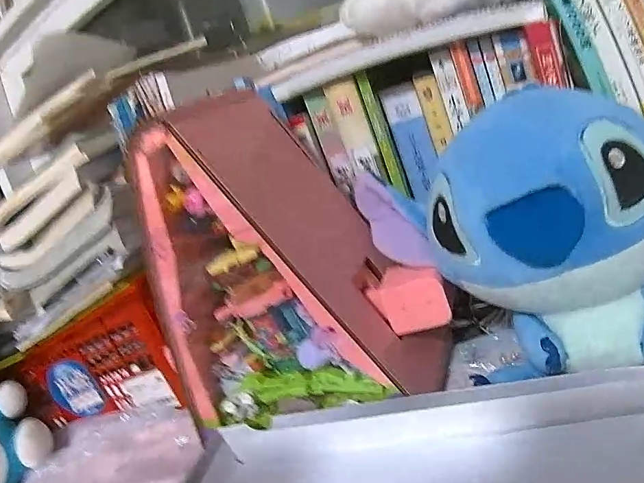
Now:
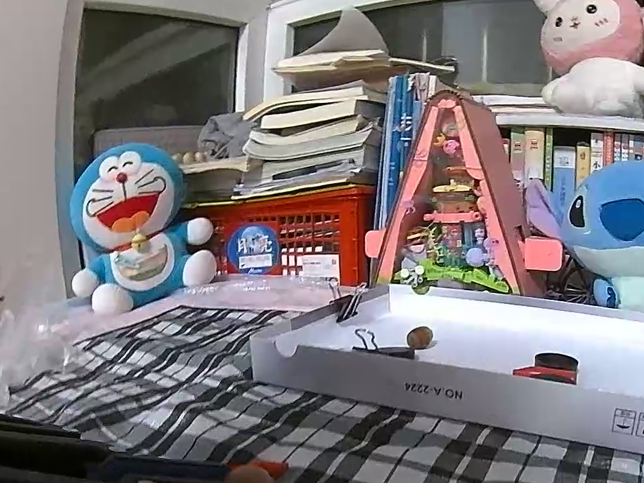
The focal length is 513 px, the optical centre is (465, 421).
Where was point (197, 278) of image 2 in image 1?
[36, 458]
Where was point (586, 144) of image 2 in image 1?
[427, 72]
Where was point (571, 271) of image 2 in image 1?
[474, 303]
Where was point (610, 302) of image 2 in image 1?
[553, 362]
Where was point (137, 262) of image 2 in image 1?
out of view
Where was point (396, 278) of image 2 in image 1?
[223, 416]
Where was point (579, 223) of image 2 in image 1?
[456, 248]
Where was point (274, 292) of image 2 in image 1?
[115, 450]
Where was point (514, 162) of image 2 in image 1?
[327, 145]
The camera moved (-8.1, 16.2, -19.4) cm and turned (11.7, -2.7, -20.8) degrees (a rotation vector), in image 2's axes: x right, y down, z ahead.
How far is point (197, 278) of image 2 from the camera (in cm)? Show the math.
Same point in image 1: (36, 458)
Lens distortion: too large to triangulate
Depth by eye: about 64.4 cm
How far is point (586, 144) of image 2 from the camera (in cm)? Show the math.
Same point in image 1: (427, 72)
Lens distortion: too large to triangulate
Depth by eye: about 55.0 cm
